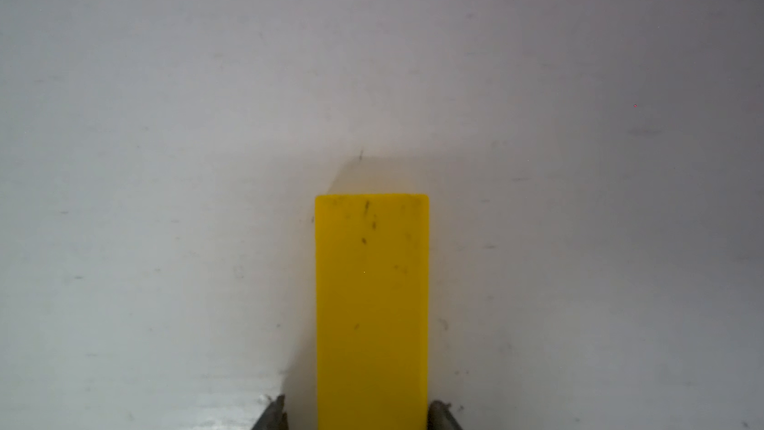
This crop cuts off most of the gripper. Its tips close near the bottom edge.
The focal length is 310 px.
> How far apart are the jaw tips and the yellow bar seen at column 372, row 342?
It's 3.1 cm.
